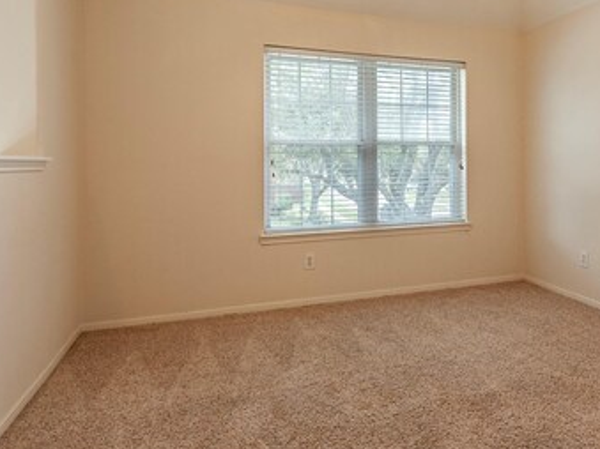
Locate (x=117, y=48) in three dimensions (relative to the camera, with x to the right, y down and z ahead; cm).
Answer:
(-117, -119, 315)

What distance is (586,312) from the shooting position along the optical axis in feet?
9.90

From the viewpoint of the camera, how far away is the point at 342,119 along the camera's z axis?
3.51 m

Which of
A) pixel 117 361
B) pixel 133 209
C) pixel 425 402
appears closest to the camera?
pixel 425 402

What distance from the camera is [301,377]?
2.42m

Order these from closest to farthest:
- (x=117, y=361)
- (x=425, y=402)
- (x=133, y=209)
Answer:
(x=425, y=402), (x=117, y=361), (x=133, y=209)

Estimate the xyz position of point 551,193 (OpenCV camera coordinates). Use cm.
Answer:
(211, -25, 346)

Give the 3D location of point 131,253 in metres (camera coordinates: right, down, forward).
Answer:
(-1.07, 0.16, 3.35)

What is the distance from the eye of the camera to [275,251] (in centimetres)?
350

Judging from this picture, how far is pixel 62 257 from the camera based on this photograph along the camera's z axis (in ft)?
9.48

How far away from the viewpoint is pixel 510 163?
376cm

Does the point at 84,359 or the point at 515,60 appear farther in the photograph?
the point at 515,60

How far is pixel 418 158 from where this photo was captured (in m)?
3.69

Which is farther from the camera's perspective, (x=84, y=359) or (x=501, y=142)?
(x=501, y=142)

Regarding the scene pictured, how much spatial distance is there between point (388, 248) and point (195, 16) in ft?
7.37

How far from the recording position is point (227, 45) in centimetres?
325

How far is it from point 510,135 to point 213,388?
10.0ft

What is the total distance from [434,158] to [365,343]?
174 centimetres

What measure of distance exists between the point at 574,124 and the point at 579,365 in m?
1.87

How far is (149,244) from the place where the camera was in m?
3.35

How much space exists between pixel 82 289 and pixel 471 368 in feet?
8.18

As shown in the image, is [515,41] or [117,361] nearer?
[117,361]

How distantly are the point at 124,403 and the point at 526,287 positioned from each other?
9.90ft
